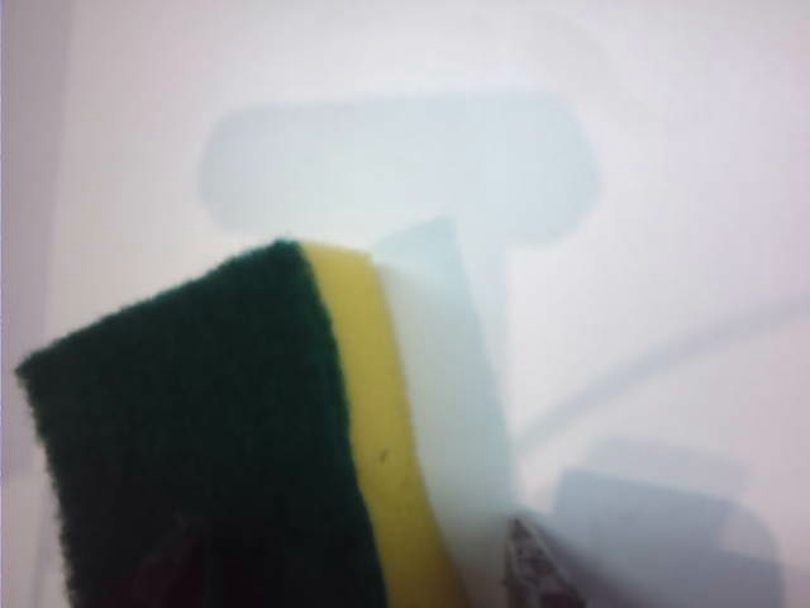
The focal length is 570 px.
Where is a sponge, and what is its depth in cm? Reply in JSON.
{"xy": [223, 427], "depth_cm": 9.3}
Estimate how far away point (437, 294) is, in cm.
11.2
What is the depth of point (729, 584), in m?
0.09
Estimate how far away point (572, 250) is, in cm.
10.2
